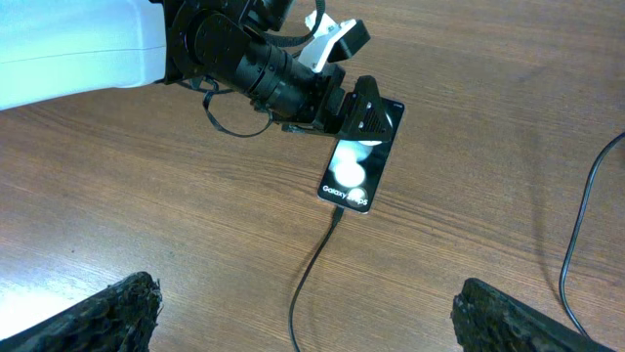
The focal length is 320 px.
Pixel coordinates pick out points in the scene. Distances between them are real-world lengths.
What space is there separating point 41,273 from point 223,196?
0.871ft

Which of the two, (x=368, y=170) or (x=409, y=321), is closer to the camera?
(x=409, y=321)

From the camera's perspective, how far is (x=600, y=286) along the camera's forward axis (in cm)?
35.4

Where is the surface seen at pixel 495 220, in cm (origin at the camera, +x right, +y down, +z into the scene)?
(22.9, 5.6, 38.8)

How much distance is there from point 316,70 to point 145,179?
29.9cm

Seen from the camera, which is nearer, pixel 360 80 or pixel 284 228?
pixel 360 80

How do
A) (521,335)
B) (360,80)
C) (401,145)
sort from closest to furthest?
(521,335), (360,80), (401,145)

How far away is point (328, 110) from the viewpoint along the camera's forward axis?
0.310m

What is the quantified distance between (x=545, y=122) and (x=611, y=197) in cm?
11.6

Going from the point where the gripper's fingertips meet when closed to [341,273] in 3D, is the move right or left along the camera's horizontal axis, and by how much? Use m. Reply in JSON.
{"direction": "right", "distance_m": 0.039}

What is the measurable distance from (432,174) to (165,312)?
382 mm

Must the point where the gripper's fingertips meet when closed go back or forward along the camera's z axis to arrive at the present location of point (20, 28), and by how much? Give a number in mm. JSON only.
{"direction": "forward", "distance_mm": 45}

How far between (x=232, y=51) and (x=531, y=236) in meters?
0.391

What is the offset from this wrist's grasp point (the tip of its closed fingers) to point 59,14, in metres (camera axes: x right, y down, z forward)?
(-0.118, -0.110, 0.053)

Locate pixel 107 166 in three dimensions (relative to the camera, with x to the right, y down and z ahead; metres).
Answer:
(-0.299, -0.012, 0.467)

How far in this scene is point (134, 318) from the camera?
0.273 feet

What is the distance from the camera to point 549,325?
0.212 feet

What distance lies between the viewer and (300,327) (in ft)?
1.222

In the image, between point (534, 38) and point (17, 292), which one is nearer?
point (17, 292)

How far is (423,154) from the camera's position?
42.4 cm

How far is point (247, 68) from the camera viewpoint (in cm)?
26.1

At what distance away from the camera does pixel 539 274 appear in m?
0.364

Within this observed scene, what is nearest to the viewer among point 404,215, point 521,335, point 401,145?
point 521,335

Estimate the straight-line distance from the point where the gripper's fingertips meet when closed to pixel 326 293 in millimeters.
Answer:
307

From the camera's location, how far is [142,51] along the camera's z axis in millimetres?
183

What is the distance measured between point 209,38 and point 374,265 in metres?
0.303

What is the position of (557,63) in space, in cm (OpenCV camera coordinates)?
(35.3, -15.9, 44.7)
